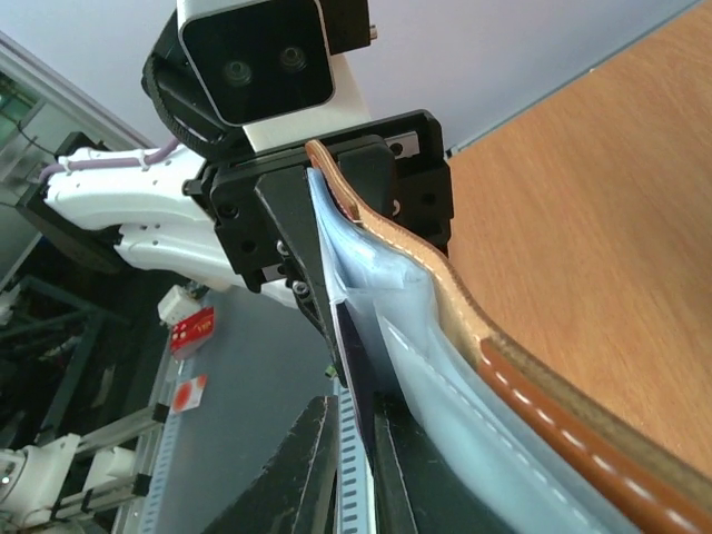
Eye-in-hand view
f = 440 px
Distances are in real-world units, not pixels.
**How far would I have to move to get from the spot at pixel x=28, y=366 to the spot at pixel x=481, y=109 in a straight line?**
3.697 metres

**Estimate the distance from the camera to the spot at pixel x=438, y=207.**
0.191 metres

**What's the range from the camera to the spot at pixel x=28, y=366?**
3.141 metres

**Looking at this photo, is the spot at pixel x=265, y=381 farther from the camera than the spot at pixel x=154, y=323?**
no

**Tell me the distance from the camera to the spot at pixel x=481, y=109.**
0.644 metres

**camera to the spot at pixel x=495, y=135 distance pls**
0.578 metres

